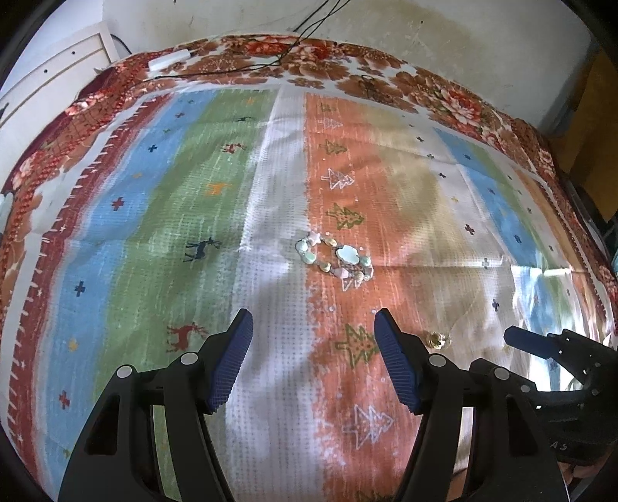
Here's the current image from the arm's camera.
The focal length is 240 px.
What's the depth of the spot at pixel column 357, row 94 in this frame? Depth: 472 mm.
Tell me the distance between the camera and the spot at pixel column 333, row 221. Looks like 245 mm.
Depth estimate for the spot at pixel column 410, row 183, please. 309 mm.
